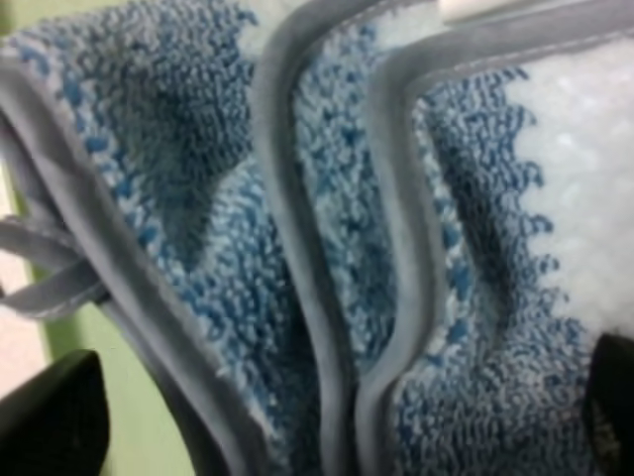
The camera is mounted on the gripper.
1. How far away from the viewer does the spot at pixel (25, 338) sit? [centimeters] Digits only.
24.3
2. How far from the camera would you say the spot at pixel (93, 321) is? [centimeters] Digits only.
22.9
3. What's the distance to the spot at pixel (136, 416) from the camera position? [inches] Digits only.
9.1
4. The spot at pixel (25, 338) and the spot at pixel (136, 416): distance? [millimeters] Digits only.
56
